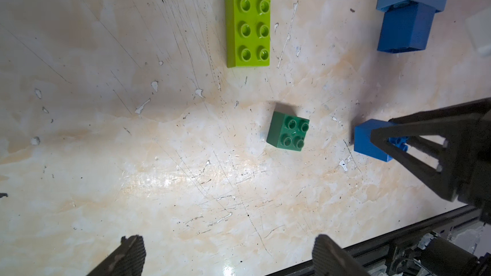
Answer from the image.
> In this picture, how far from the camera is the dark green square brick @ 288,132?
7 inches
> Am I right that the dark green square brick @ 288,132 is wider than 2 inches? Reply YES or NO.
NO
